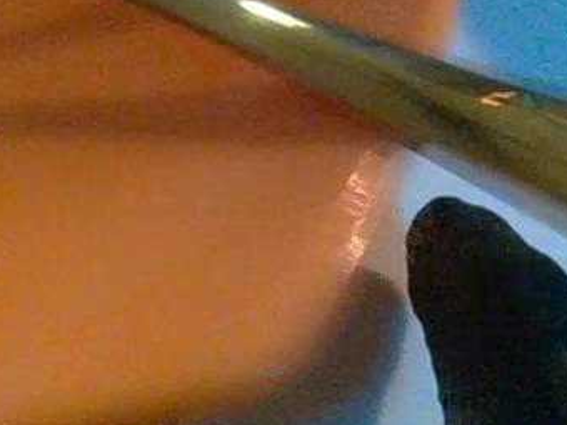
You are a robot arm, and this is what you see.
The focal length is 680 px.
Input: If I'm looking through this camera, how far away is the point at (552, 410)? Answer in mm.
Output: 65 mm
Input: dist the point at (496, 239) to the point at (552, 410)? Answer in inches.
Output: 0.9 in
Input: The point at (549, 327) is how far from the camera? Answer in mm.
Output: 72 mm
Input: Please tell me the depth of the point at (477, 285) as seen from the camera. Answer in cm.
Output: 7.8 cm
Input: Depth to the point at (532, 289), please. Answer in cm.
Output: 7.6 cm
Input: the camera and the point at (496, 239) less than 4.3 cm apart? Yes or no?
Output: No
